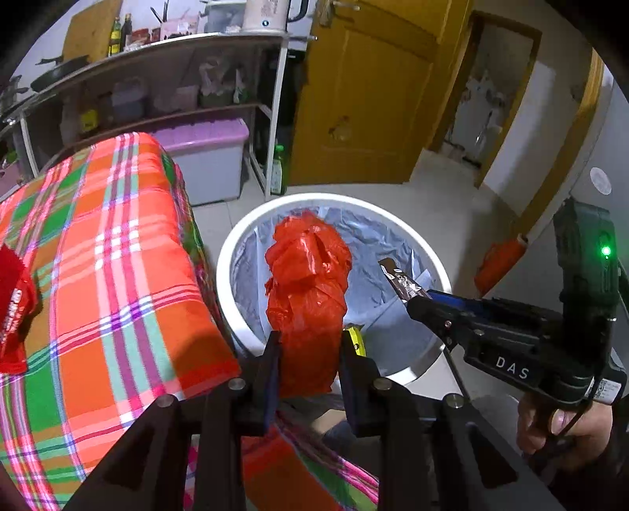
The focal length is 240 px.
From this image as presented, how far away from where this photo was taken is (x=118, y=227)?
0.502ft

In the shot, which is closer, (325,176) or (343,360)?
(343,360)

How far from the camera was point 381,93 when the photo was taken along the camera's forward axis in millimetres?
861

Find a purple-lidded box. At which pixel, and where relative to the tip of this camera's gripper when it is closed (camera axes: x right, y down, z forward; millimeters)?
[205,157], offset (-403, -480, 640)

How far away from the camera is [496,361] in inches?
3.48

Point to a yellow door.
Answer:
[365, 98]

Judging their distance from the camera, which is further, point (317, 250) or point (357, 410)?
point (317, 250)

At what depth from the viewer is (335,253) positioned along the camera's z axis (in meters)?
0.13

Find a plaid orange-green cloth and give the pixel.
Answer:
(102,256)

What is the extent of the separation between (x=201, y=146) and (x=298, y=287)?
0.87 meters

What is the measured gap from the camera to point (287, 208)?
287 mm

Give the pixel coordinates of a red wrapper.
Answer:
[12,310]

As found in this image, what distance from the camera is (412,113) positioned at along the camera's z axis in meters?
1.00

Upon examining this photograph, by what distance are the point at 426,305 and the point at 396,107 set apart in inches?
47.88

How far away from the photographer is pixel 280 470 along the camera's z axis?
8.9 cm

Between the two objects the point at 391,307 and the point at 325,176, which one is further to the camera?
the point at 325,176

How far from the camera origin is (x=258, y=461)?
88mm

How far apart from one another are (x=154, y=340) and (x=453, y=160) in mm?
3102

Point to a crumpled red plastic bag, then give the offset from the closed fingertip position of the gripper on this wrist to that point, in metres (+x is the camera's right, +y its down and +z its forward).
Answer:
(309,283), offset (-0.001, -0.031, -0.013)

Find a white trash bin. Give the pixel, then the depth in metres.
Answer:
(226, 251), 0.218 metres

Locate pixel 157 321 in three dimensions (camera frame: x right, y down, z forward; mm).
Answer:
(-90, 27, 118)

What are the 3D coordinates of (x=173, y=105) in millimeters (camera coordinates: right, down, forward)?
(-591, -724, 711)

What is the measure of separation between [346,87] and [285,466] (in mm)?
1153
